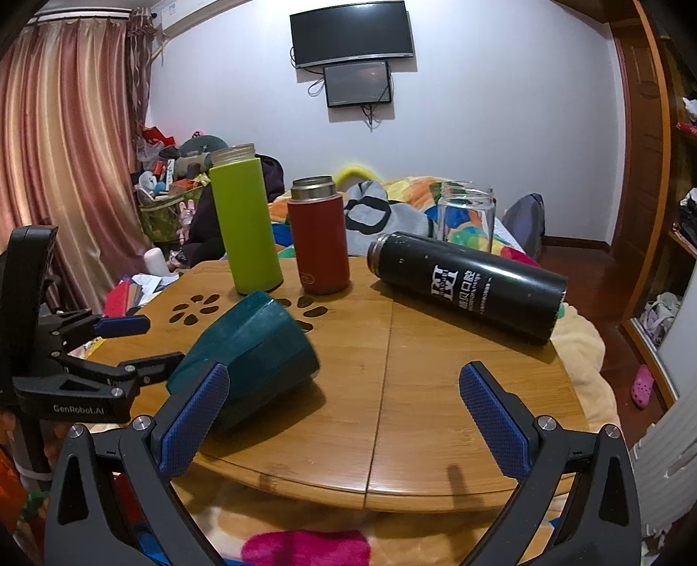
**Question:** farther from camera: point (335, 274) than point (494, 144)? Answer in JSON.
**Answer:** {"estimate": false}

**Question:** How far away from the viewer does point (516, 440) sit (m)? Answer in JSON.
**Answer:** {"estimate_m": 0.06}

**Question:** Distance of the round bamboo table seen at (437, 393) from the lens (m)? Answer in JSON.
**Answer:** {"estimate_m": 0.18}

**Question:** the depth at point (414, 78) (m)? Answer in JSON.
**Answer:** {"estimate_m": 1.33}

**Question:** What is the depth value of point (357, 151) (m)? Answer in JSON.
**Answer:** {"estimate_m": 1.66}

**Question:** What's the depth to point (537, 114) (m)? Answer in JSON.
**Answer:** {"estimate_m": 1.26}

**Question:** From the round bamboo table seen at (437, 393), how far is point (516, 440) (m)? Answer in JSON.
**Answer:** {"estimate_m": 0.12}

